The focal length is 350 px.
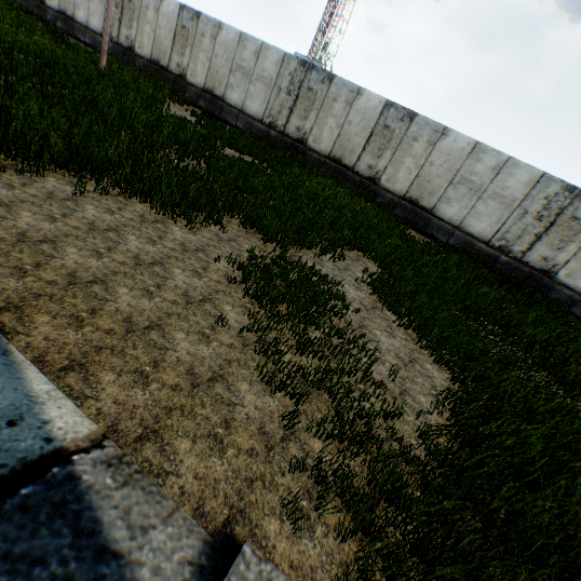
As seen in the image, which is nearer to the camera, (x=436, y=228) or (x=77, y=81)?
(x=77, y=81)

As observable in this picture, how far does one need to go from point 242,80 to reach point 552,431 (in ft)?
55.7

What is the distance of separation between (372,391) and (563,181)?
39.8ft

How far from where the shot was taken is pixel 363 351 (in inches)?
212

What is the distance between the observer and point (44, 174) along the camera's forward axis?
5.60 m

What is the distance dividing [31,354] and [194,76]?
17782mm

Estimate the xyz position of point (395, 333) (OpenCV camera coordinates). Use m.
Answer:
(1.94, 0.79, 6.55)

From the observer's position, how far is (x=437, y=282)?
372 inches

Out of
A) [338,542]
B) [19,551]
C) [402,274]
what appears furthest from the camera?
[402,274]

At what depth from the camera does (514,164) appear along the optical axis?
12.7 m

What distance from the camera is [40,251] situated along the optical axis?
425 centimetres

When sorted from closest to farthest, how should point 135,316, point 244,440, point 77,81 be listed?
1. point 244,440
2. point 135,316
3. point 77,81

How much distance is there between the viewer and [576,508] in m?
3.70

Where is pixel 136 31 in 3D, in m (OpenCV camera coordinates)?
(-7.94, -13.29, 17.42)

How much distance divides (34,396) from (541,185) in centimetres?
1529

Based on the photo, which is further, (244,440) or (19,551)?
(244,440)

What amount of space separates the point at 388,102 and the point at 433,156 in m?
2.75

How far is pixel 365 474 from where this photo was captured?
366 centimetres

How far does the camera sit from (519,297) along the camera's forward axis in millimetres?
11063

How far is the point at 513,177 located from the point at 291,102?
30.6 feet

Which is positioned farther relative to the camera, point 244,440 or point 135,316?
point 135,316

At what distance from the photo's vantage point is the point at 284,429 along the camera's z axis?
12.0 ft

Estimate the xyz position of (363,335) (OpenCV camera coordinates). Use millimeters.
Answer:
(1158, 721, 5631)
